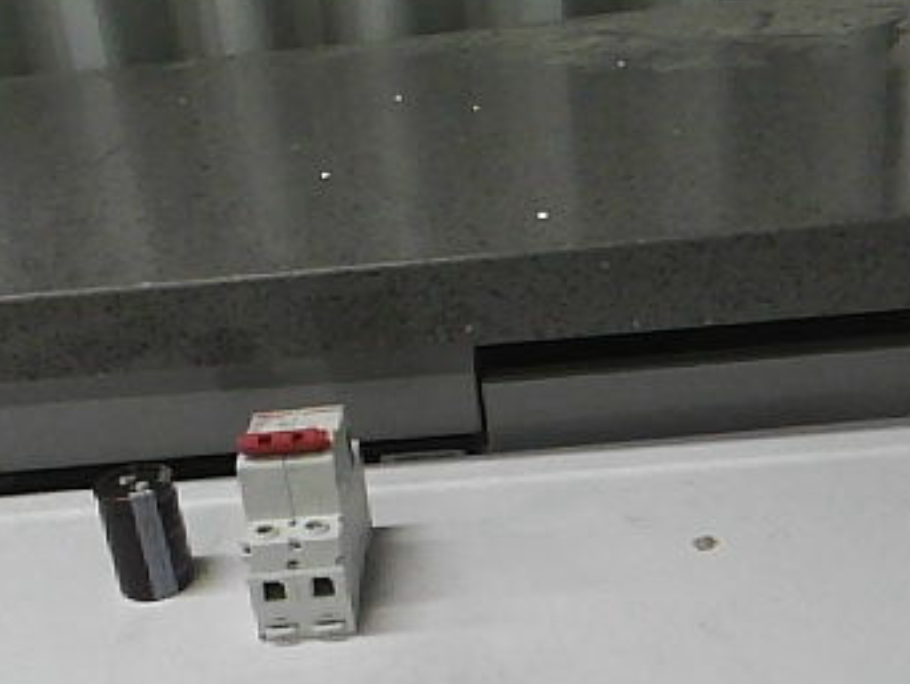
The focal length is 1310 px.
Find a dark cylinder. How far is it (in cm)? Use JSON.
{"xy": [134, 496], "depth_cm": 48.7}
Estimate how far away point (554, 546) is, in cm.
50.6
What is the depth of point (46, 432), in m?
0.598
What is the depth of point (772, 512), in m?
0.511
